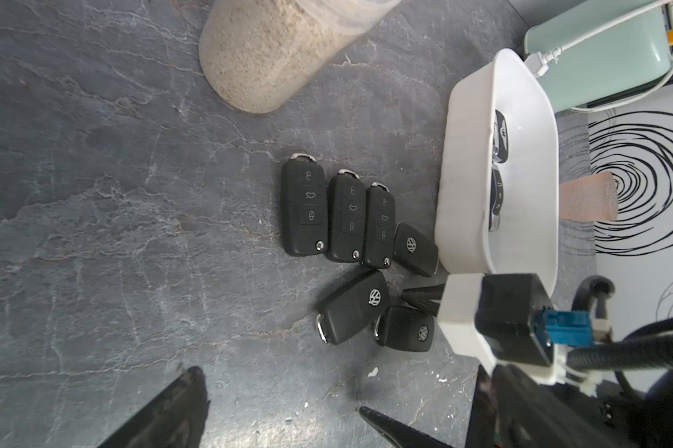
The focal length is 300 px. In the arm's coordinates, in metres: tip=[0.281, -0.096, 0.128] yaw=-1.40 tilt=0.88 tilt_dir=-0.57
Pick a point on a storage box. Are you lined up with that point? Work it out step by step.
Storage box: pixel (464, 158)
Where the gripper would land, going straight down: (226, 315)
Error right in the picture ≈ 0.211 m
Error up in the picture ≈ 0.123 m
Picture right, in the arm's axes = (cos(yaw), sin(yaw)) = (cos(-1.40), sin(-1.40)) = (0.170, -0.985)
Picture up, in the arm's axes = (-sin(yaw), cos(yaw)) = (0.985, 0.170)
Move = error right × picture right + error up × picture up = 0.211 × (0.170, -0.985) + 0.123 × (0.985, 0.170) = (0.157, -0.187) m
Goal = tip + move = (0.281, -0.096) + (0.157, -0.187) = (0.438, -0.283) m
Length of the move = √(0.157² + (-0.187)²) = 0.244 m
Lined up (within 0.02 m)? 0.244 ≥ 0.02, so no
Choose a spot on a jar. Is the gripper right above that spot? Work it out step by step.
Jar: pixel (294, 27)
Where the gripper would land, going straight down: (226, 315)
Error right in the picture ≈ -0.007 m (as if seen from straight overhead; perspective puts the point's pixel right of the landing spot)
Error up in the picture ≈ 0.126 m
Picture right, in the arm's axes = (cos(yaw), sin(yaw)) = (cos(-1.40), sin(-1.40)) = (0.170, -0.985)
Picture up, in the arm's axes = (-sin(yaw), cos(yaw)) = (0.985, 0.170)
Move = error right × picture right + error up × picture up = -0.007 × (0.170, -0.985) + 0.126 × (0.985, 0.170) = (0.123, 0.028) m
Goal = tip + move = (0.281, -0.096) + (0.123, 0.028) = (0.404, -0.068) m
Length of the move = √(0.123² + 0.028²) = 0.126 m
Lined up (within 0.02 m)? 0.126 ≥ 0.02, so no
